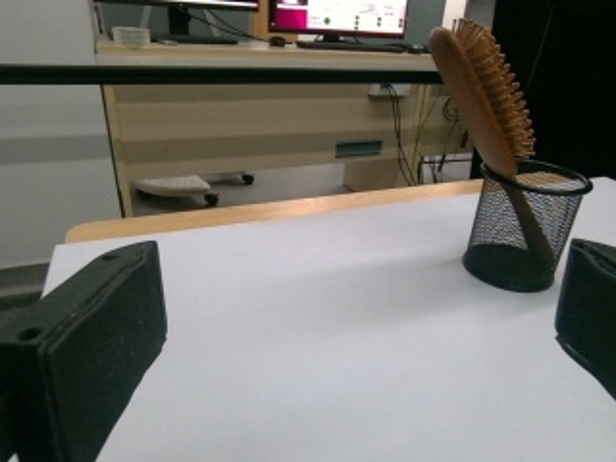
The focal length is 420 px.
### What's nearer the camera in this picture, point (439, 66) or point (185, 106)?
point (439, 66)

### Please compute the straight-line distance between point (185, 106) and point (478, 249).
122.9 centimeters

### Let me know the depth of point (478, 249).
38.1 centimeters

